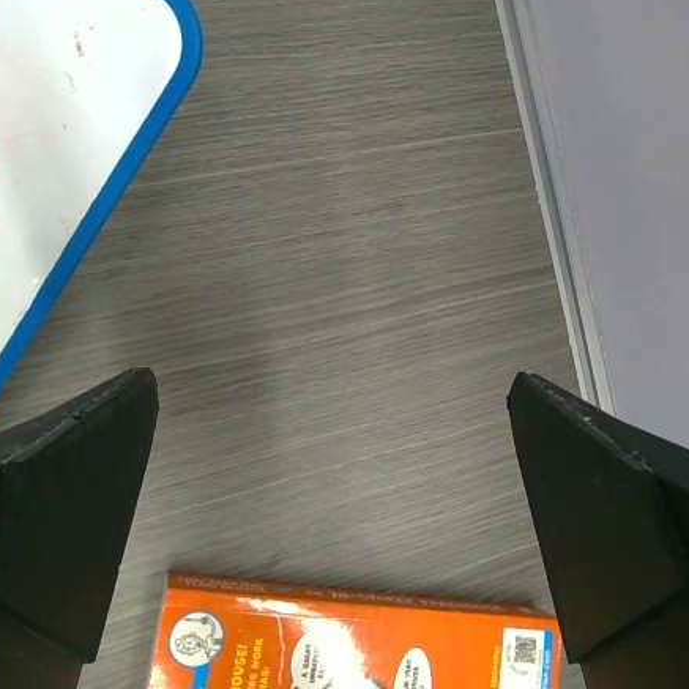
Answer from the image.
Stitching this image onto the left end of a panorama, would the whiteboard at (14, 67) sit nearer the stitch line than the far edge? No.
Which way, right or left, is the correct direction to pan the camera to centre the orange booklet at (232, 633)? Left.
